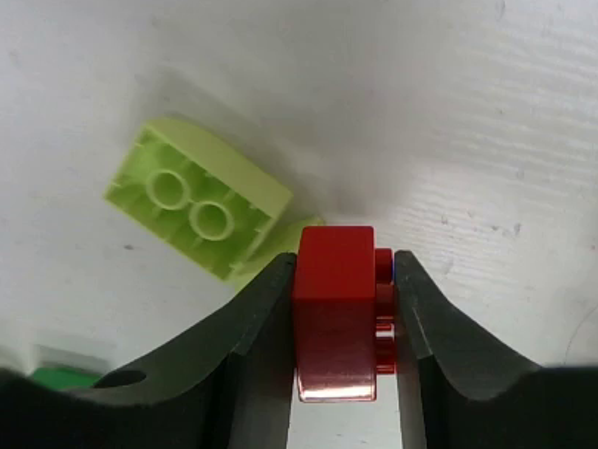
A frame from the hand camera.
The small red lego at [337, 309] lies, in relation to the yellow-green lego at [198, 198], on the right side of it in the image.
The way the small red lego at [337, 309] must go, vertically in the frame, to land at the yellow-green lego at [198, 198] is up.
